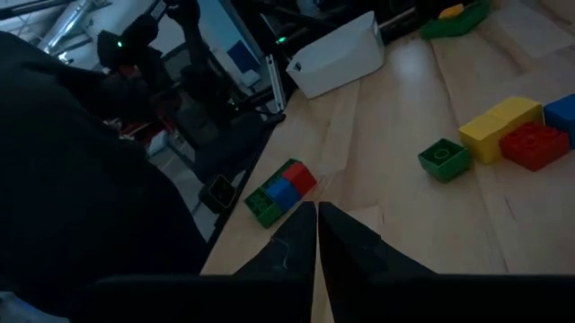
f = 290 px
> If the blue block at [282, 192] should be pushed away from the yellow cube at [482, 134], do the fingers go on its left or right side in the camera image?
right
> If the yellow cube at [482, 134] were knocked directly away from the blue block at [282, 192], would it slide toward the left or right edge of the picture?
right
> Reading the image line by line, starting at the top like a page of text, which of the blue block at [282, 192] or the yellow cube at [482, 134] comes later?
the blue block
